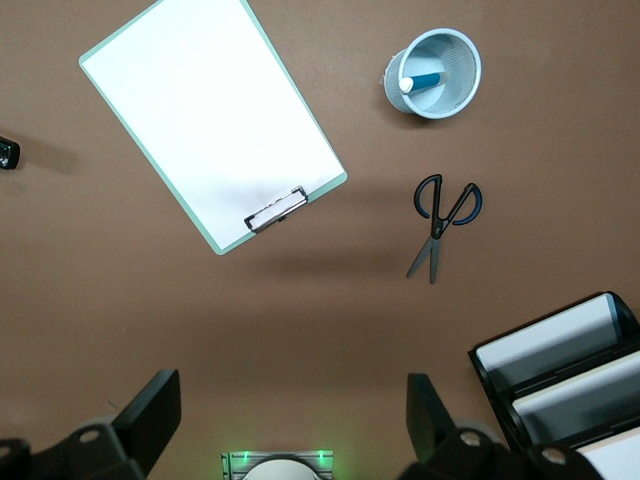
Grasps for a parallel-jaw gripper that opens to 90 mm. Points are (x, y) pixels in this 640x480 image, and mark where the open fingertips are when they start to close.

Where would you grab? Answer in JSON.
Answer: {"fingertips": [[389, 58], [430, 126]]}

